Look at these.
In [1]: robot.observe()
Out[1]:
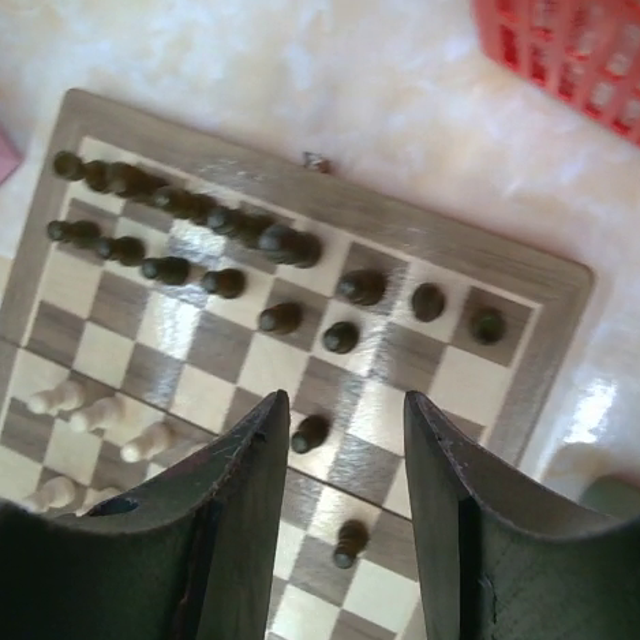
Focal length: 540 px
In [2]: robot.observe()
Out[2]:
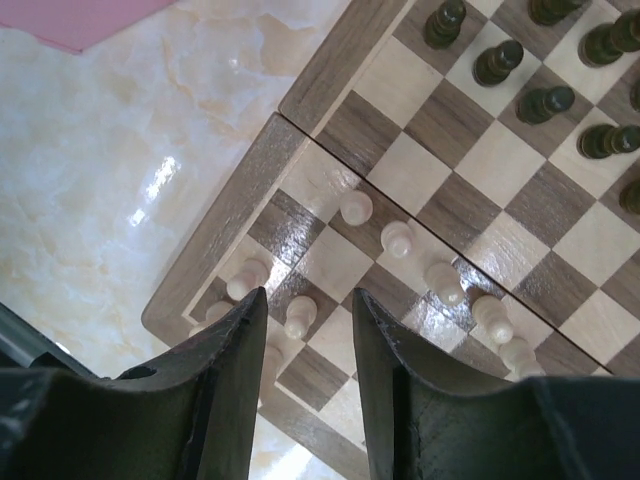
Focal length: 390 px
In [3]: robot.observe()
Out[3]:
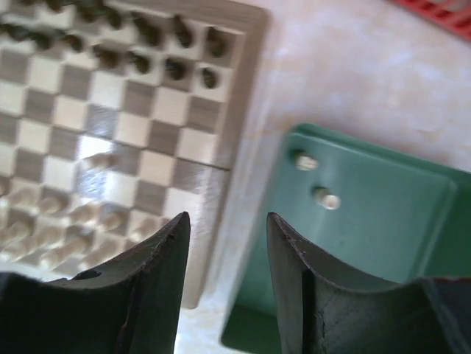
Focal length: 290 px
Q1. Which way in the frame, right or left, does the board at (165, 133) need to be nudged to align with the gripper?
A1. right

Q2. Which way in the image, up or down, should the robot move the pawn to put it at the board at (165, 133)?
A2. down

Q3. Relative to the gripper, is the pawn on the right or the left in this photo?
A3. left

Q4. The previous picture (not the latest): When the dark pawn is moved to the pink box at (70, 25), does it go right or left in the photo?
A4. left

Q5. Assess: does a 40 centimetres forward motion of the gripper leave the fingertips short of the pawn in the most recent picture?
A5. no

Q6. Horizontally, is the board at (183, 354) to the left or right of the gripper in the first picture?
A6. left

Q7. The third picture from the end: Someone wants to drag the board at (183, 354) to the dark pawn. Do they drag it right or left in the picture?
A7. right

